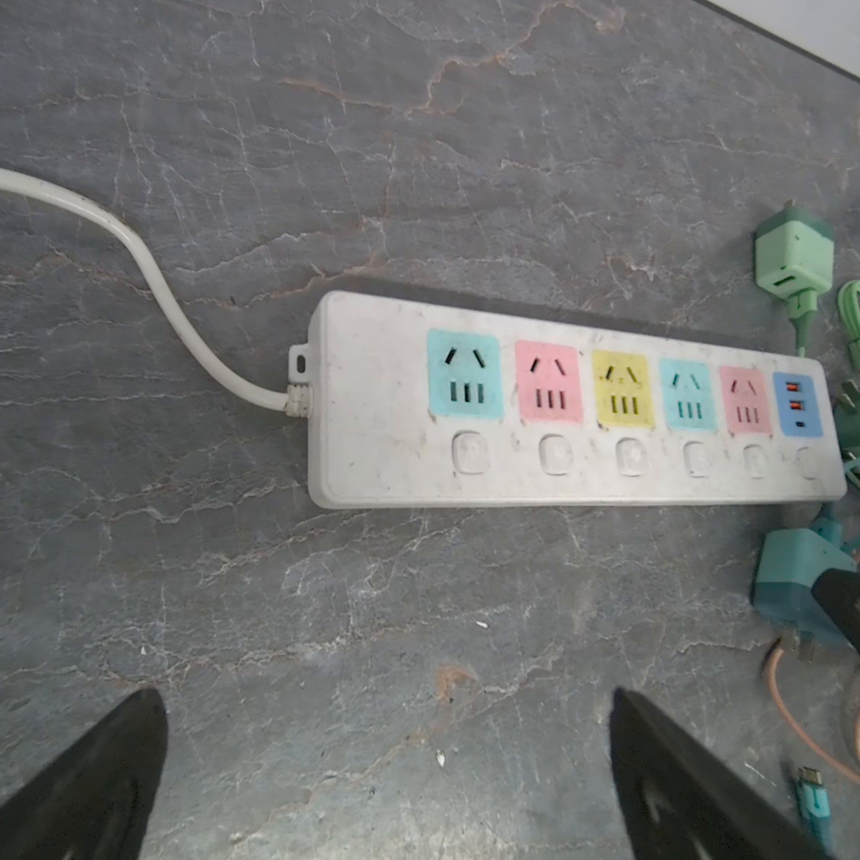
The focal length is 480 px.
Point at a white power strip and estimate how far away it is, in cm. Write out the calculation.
Position in the image: (466, 407)
Edge pixels: (566, 324), (567, 504)
Size in the image = sqrt((567 - 566)**2 + (504 - 324)**2) = 180 px
Actual size ~ 7.7 cm
Depth = focal length * actual size / size in the image = 480 * 7.7 / 180 = 20.5 cm
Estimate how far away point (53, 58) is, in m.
0.197
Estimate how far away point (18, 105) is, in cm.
18.9
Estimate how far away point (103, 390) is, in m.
0.181
